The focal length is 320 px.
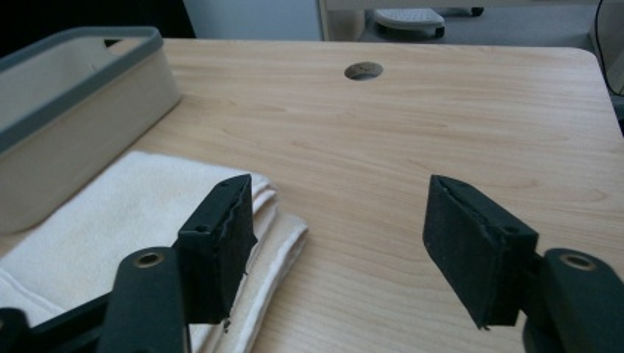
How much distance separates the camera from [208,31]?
5.426ft

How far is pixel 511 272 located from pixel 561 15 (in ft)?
7.31

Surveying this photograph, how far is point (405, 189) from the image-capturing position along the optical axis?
0.26m

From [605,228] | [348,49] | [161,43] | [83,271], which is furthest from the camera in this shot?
[348,49]

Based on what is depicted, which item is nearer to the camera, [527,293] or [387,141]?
[527,293]

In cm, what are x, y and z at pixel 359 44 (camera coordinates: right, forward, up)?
(7.1, 46.7, 19.2)

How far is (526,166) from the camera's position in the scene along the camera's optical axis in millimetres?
256

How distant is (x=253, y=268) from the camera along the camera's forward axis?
197 mm

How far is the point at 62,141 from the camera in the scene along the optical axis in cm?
29.6

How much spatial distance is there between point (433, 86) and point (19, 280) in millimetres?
392

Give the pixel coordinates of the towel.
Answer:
(111, 236)

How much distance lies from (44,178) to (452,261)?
349 mm

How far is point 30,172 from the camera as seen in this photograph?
278 millimetres

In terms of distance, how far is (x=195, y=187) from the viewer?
22.5 cm

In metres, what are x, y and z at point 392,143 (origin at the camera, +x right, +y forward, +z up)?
(0.076, 0.301, 0.031)

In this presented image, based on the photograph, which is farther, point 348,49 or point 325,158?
point 348,49

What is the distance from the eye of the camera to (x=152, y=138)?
14.68 inches

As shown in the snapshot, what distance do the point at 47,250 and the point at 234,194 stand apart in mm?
189
